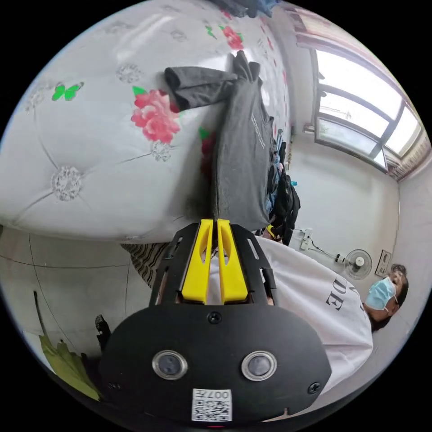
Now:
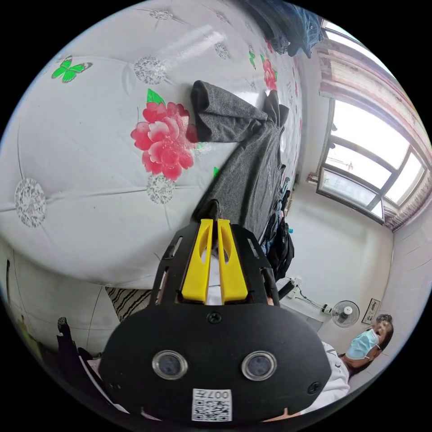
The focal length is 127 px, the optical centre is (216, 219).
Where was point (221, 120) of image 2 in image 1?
[194, 90]
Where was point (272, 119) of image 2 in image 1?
[242, 77]
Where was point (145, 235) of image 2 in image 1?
[157, 187]
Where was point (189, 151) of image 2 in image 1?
[175, 120]
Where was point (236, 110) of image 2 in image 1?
[205, 78]
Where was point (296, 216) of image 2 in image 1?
[298, 167]
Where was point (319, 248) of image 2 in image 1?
[325, 197]
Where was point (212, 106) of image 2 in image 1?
[184, 83]
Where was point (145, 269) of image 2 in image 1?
[161, 217]
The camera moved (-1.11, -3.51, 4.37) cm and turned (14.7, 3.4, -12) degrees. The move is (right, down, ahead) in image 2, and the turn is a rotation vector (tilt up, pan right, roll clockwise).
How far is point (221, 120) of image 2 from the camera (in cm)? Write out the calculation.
Same point in image 1: (194, 90)
Lens distortion: too large to triangulate
Depth ≈ 14.3 cm
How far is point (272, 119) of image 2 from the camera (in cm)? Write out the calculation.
Same point in image 1: (242, 77)
Lens distortion: too large to triangulate
Depth ≈ 22.6 cm
